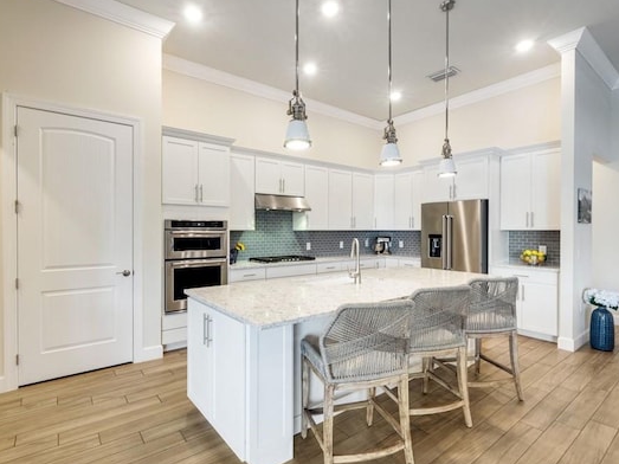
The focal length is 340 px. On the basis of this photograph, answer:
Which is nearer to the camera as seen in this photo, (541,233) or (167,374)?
(167,374)

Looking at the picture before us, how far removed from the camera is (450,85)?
5021mm

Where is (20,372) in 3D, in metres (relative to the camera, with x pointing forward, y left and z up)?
(2.76, 2.44, -1.19)

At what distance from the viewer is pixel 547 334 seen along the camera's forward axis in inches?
162

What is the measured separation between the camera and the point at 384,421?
7.79 feet

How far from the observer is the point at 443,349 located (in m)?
2.23

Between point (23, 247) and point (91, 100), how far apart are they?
146 centimetres

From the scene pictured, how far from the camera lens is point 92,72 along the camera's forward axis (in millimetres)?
3128

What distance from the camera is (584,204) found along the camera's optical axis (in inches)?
161

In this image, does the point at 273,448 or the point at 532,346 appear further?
the point at 532,346

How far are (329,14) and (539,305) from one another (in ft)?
13.4

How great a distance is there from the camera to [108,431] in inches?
87.0

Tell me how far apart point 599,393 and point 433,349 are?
1.79 metres

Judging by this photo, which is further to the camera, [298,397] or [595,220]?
[595,220]

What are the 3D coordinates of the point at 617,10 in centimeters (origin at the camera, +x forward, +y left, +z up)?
(336, -295, 213)

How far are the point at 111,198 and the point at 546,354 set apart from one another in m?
4.81

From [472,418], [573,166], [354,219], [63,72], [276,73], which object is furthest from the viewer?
[354,219]

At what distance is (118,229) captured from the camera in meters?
3.24

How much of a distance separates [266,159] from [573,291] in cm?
407

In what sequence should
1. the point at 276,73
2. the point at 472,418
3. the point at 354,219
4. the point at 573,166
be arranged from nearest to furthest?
the point at 472,418
the point at 573,166
the point at 276,73
the point at 354,219

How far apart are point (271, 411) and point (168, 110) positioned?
3.75 m

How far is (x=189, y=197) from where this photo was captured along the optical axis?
12.5 ft

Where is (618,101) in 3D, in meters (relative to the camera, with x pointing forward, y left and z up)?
(4.83, -4.28, 1.81)
